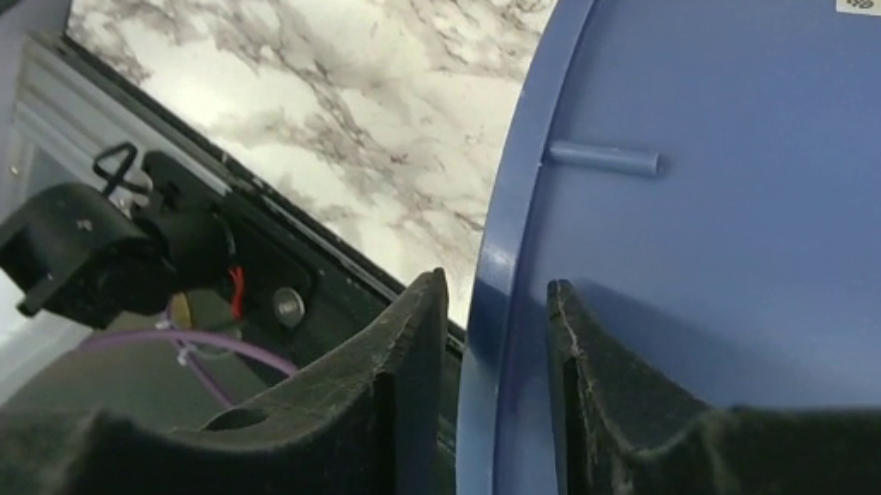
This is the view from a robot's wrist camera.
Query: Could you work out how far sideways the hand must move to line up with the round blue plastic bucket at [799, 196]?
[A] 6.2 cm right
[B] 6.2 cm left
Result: A
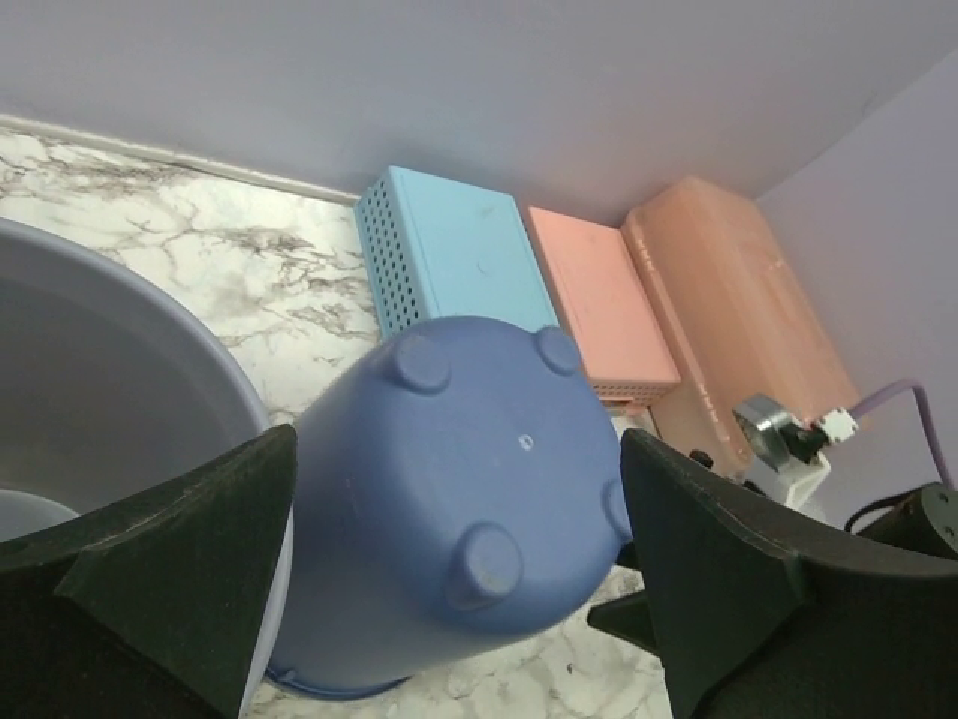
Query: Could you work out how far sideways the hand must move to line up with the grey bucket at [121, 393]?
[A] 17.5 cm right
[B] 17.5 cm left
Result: B
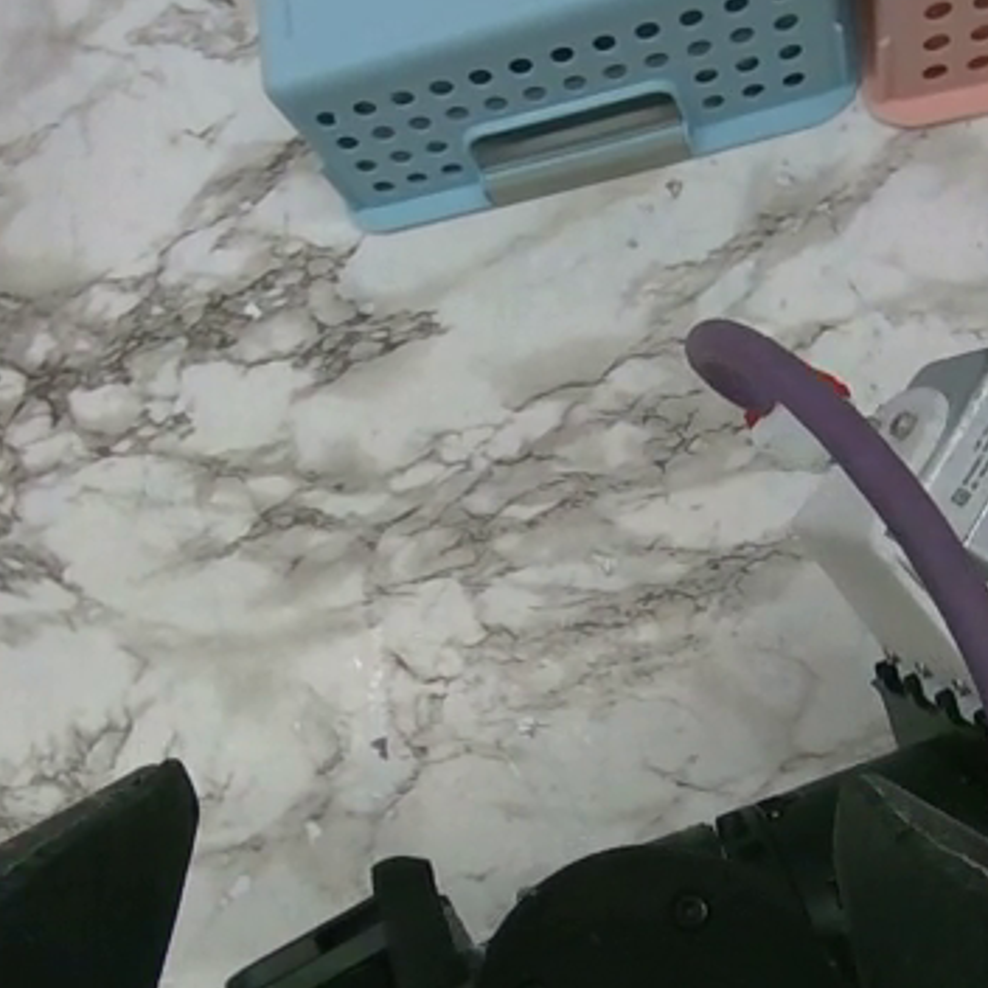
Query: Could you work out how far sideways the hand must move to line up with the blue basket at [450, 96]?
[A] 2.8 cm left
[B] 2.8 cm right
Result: A
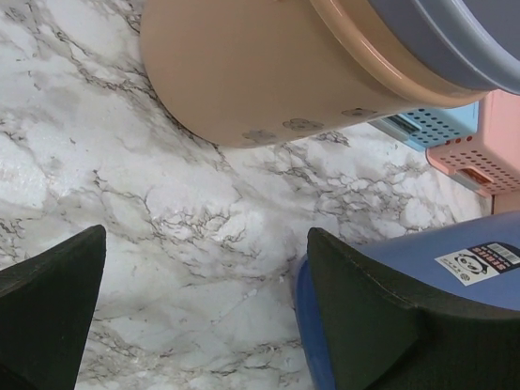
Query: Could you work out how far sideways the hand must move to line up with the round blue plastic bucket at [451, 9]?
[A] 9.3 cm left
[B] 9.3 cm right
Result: B
